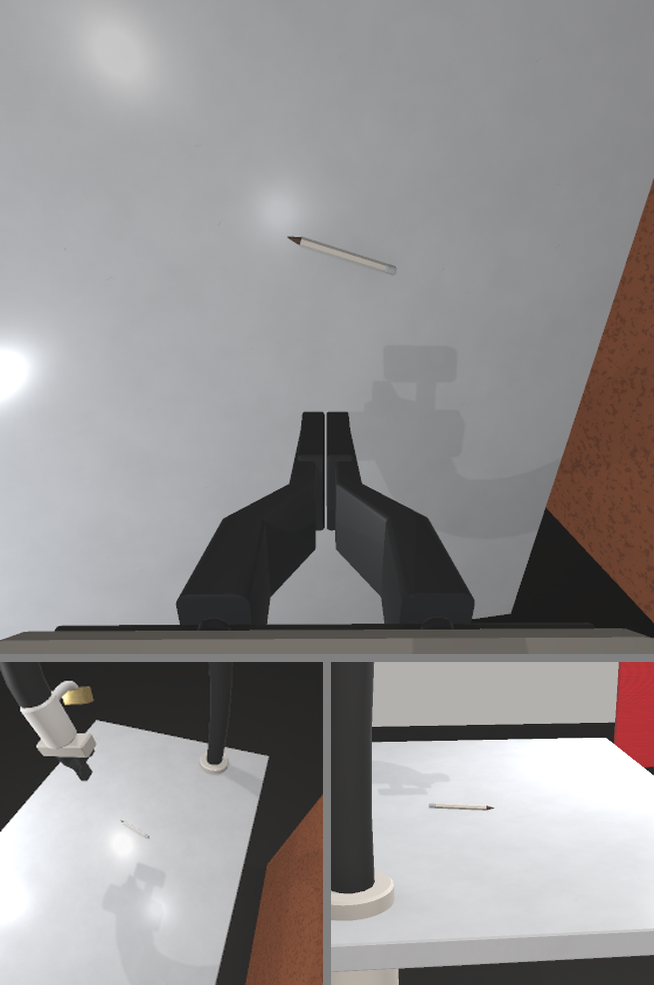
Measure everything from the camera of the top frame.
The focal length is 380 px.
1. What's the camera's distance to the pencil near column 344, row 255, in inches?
12.5 inches, roughly.
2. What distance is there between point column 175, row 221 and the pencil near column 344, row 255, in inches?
Around 5.4 inches.
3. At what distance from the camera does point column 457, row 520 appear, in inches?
That's 17.9 inches.
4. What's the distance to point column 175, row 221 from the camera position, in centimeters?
Looks like 29.3 centimeters.
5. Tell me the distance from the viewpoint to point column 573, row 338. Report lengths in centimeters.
Depth: 39.7 centimeters.
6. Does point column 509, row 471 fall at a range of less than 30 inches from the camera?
Yes
